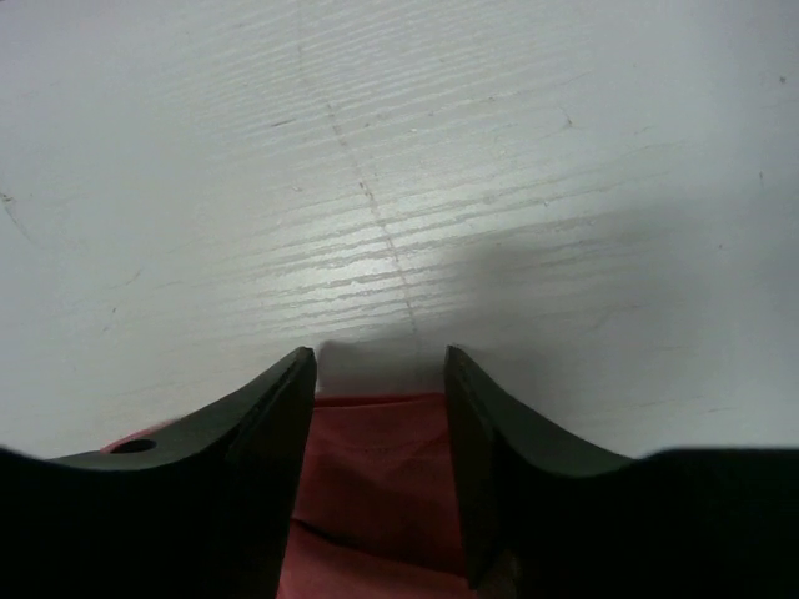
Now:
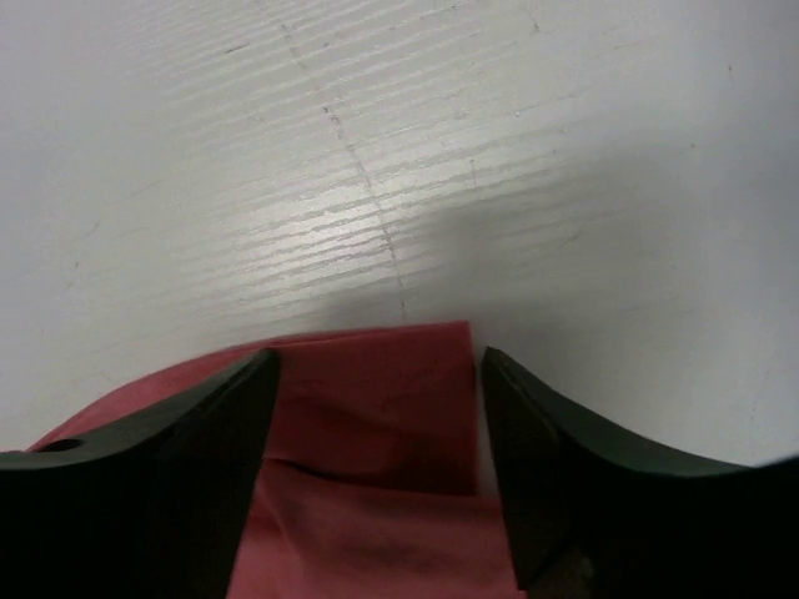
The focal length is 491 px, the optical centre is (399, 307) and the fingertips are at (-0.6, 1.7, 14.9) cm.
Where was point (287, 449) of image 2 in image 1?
[305, 510]
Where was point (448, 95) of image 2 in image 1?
[480, 180]
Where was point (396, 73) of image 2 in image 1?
[431, 156]
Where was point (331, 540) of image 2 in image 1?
out of view
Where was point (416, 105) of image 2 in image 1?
[448, 188]
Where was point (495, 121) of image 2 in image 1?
[522, 208]
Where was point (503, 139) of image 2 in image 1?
[530, 225]
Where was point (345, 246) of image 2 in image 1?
[368, 316]
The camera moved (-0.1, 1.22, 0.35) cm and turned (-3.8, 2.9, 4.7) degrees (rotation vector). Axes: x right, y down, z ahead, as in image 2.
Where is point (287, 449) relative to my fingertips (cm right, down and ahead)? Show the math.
Match in image 1: (305, 510)
Lens distortion: small
With the camera's turn undone = (305, 510) rotated by (3.8, -2.9, -4.7) degrees = (297, 483)
Parallax in y = 483 - 449 = 34 px
Pixels from centre = 483 - 307 = 176 px
Depth = (focal length * move down - pixels from centre * move ahead) / parallax = (491 * 1.22 - 176 * 0.35) / 34 = (599.02 - 61.6) / 34 = 537.42 / 34 = 15.8 cm
Right of the camera = (x - centre x) * depth / focal length = (287 - 399) * 15.8 / 491 = -3.6 cm
Down from the camera = (y - centre y) * depth / focal length = (449 - 307) * 15.8 / 491 = 4.6 cm
From the fingertips = (right, down, depth) - fingertips = (-3.6, 4.6, 15.8) - (-0.6, 1.7, 14.9) = (-3.0, 2.9, 0.9) cm
Would the fingertips close on that exact spot? no
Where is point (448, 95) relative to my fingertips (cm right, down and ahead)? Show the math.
Match in image 1: (480, 180)
Lens distortion: small
With the camera's turn undone = (480, 180) rotated by (3.8, -2.9, -4.7) degrees = (444, 140)
Parallax in y = 140 - 95 = 45 px
Pixels from centre = 140 - 307 = -167 px
Depth = (focal length * move down - pixels from centre * move ahead) / parallax = (491 * 1.22 - (-167) * 0.35) / 45 = (599.02 - (-58.45)) / 45 = 657.47 / 45 = 14.6 cm
Right of the camera = (x - centre x) * depth / focal length = (448 - 399) * 14.6 / 491 = 1.5 cm
Down from the camera = (y - centre y) * depth / focal length = (95 - 307) * 14.6 / 491 = -6.3 cm
From the fingertips = (right, down, depth) - fingertips = (1.5, -6.3, 14.6) - (-0.6, 1.7, 14.9) = (2.1, -8.0, -0.3) cm
Would the fingertips close on that exact spot? no
